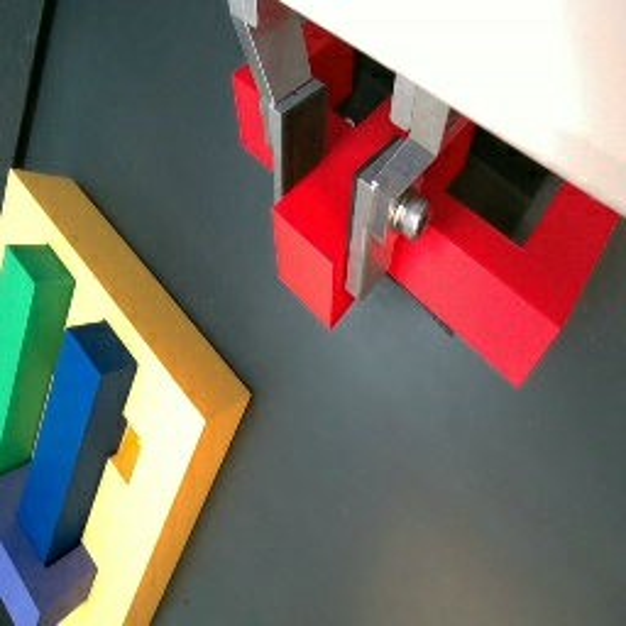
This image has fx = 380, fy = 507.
### How far away from the viewer does the point at <519, 473> sit?
Roughly 20.8cm.

### what depth is the point at <57, 194> at
It's about 31.1cm away.

### Give me the range from the camera to the point at <392, 201>.
Approximately 11.8cm.

### Distance from camera: which is greater, the point at <619, 341> or the point at <160, 570>?
The point at <160, 570>.

### The point at <160, 570> to the point at <592, 458>, how far?
The distance is about 29.6cm.

### depth from camera for the point at <592, 458>
Roughly 19.3cm.

### Give me the depth of the point at <561, 468>.
Depth: 19.9cm.

